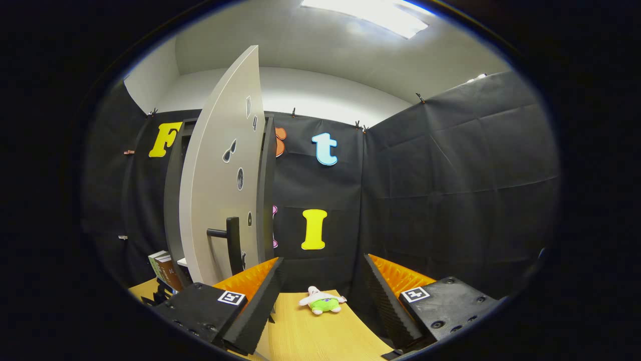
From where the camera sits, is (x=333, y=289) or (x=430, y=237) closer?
(x=430, y=237)

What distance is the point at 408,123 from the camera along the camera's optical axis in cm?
74.2

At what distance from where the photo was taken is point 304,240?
3.062ft

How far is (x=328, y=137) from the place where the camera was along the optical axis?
3.603 ft

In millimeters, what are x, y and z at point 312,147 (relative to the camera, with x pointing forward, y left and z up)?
(1041, 62, 281)

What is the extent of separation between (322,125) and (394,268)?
1146 millimetres

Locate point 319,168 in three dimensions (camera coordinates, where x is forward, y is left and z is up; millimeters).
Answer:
(1039, 11, 115)

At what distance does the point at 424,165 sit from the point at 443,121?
261 millimetres

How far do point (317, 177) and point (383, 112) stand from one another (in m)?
1.24

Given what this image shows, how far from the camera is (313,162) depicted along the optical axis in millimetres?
1030

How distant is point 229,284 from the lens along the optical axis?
78 mm

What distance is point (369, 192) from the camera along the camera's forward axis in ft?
3.35

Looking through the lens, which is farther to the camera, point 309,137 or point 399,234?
point 309,137

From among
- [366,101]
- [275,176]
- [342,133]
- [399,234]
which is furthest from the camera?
[366,101]

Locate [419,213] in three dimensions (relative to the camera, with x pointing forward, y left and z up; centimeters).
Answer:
(63.0, -45.5, -15.2)

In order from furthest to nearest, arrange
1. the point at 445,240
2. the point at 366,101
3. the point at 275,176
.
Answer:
the point at 366,101
the point at 275,176
the point at 445,240

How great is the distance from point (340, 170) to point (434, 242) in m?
0.77

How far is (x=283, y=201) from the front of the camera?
92.4 centimetres

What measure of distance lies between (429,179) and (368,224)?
1.711 feet

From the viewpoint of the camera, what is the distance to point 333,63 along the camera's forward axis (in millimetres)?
1253

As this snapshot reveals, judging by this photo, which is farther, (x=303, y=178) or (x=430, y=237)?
(x=303, y=178)

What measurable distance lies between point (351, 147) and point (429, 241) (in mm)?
895

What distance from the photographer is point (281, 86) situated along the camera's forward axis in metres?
1.10
